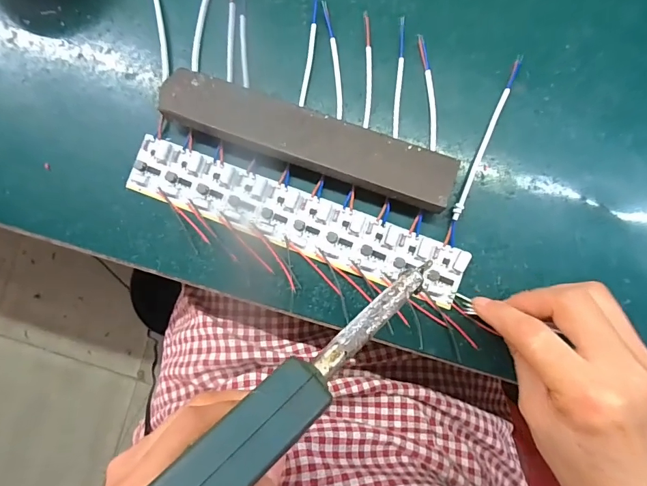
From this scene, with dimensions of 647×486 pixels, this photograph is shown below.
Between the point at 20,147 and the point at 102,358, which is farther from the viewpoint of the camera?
the point at 102,358

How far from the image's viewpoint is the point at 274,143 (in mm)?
262

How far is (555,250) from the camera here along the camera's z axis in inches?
10.74

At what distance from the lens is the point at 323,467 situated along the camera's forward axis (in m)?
0.288

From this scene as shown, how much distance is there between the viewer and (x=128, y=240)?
29.2cm

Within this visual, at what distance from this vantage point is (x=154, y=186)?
28.9 cm

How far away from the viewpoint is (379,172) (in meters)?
0.261

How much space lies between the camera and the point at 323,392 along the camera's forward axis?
0.175 meters

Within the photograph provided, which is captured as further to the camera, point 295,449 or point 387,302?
point 295,449

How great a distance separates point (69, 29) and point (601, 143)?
0.387m

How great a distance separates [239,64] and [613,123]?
0.261 metres

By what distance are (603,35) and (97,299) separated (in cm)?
110.4

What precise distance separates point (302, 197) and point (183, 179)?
85mm

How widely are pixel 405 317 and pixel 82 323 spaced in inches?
40.10

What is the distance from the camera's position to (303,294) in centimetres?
28.0

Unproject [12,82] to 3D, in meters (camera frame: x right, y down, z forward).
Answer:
(-0.228, -0.117, 0.298)

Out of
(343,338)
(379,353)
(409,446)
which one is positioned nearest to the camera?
(343,338)

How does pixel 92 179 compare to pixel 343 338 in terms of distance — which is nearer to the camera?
pixel 343 338

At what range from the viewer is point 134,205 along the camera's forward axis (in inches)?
11.52

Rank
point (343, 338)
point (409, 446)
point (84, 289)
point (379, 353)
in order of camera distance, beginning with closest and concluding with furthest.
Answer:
1. point (343, 338)
2. point (409, 446)
3. point (379, 353)
4. point (84, 289)

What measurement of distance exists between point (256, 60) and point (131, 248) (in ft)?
0.532

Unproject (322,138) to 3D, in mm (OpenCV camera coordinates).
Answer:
(-1, -68, 265)

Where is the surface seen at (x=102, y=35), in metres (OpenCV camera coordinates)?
(-0.163, -0.153, 0.299)
